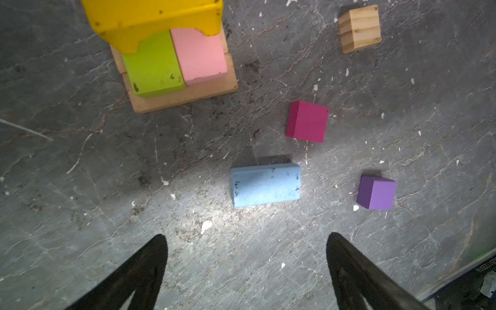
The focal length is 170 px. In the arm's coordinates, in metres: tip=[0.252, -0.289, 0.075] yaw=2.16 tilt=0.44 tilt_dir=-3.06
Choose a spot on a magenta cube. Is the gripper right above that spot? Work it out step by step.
Magenta cube: pixel (307, 122)
Going straight down, the gripper lands at: (229, 200)
Offset right in the picture ~ 0.066 m
Offset up in the picture ~ 0.066 m
Picture right, in the arm's axes = (cos(yaw), sin(yaw)) = (cos(2.16), sin(2.16)) = (-0.556, 0.831)
Picture up, in the arm's axes = (-sin(yaw), cos(yaw)) = (-0.831, -0.556)
Move = offset right * picture right + offset up * picture up = 0.066 * (-0.556, 0.831) + 0.066 * (-0.831, -0.556) = (-0.092, 0.018) m
New position = tip + move = (0.252, -0.289) + (-0.092, 0.018) = (0.160, -0.271) m
Length of the move = sqrt((-0.092)**2 + 0.018**2) = 0.094 m
Lined up (within 0.02 m)? 0.094 >= 0.02, so no
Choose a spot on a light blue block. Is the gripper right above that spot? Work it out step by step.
Light blue block: pixel (266, 185)
Going straight down, the gripper lands at: (229, 200)
Offset right in the picture ~ 0.029 m
Offset up in the picture ~ 0.017 m
Picture right, in the arm's axes = (cos(yaw), sin(yaw)) = (cos(2.16), sin(2.16)) = (-0.556, 0.831)
Picture up, in the arm's axes = (-sin(yaw), cos(yaw)) = (-0.831, -0.556)
Move = offset right * picture right + offset up * picture up = 0.029 * (-0.556, 0.831) + 0.017 * (-0.831, -0.556) = (-0.030, 0.015) m
New position = tip + move = (0.252, -0.289) + (-0.030, 0.015) = (0.222, -0.274) m
Length of the move = sqrt((-0.030)**2 + 0.015**2) = 0.034 m
Lined up (within 0.02 m)? 0.034 >= 0.02, so no
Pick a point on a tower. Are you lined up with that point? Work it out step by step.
Tower: pixel (172, 67)
Going straight down, the gripper lands at: (229, 200)
Offset right in the picture ~ -0.038 m
Offset up in the picture ~ 0.095 m
Picture right, in the arm's axes = (cos(yaw), sin(yaw)) = (cos(2.16), sin(2.16)) = (-0.556, 0.831)
Picture up, in the arm's axes = (-sin(yaw), cos(yaw)) = (-0.831, -0.556)
Move = offset right * picture right + offset up * picture up = -0.038 * (-0.556, 0.831) + 0.095 * (-0.831, -0.556) = (-0.058, -0.084) m
New position = tip + move = (0.252, -0.289) + (-0.058, -0.084) = (0.194, -0.373) m
Length of the move = sqrt((-0.058)**2 + (-0.084)**2) = 0.102 m
Lined up (within 0.02 m)? 0.102 >= 0.02, so no
